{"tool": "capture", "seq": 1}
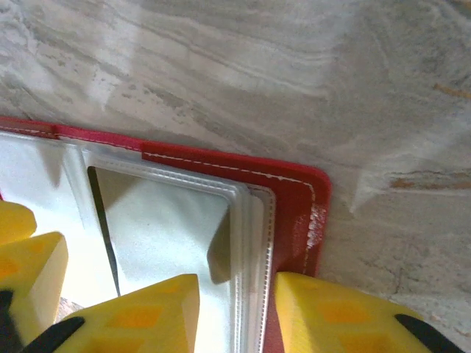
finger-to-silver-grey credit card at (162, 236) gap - 0.031 m
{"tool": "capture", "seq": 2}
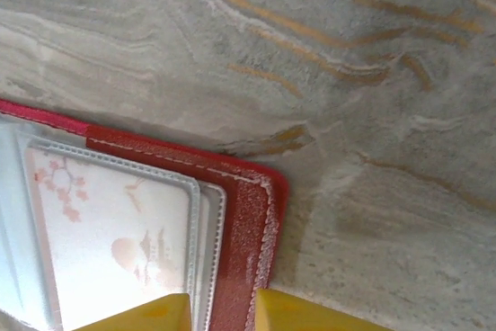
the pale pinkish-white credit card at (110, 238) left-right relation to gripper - left
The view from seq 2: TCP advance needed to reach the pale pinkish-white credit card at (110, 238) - 0.020 m
